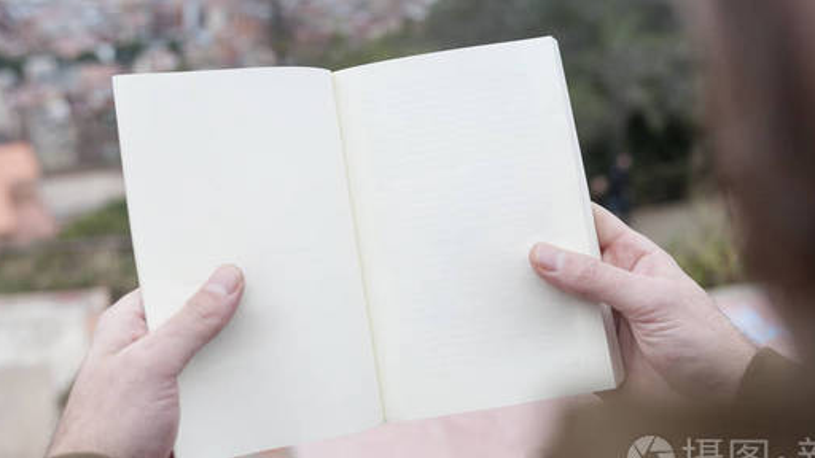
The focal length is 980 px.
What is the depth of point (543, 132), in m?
0.54
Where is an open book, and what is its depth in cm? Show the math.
Location: (362, 239)
Endpoints: (132, 234), (596, 244)
Apparent size = √((596 − 132)² + (244 − 234)²) = 464 px
True size ≈ 25.0 cm
Depth = focal length × true size ÷ apparent size = 980 × 25.0 ÷ 464 = 52.8 cm
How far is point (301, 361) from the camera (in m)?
0.52
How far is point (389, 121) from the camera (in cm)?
53.5
